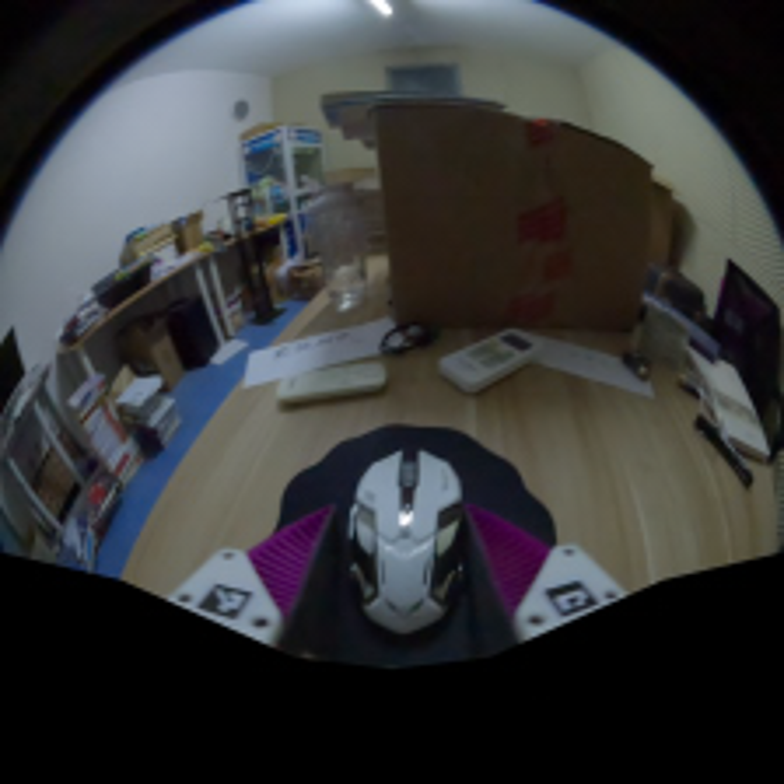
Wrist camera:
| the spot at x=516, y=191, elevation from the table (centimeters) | 19.5 |
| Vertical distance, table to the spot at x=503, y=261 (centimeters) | 9.9 |
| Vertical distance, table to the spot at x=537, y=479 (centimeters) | 0.0 |
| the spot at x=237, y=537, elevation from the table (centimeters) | 0.0 |
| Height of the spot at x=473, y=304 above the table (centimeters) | 3.6 |
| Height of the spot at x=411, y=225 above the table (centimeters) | 14.8 |
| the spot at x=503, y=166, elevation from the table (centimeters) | 22.7 |
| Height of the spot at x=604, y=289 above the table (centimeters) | 7.1 |
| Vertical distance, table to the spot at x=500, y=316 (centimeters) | 1.8 |
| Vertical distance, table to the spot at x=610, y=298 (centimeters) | 5.7 |
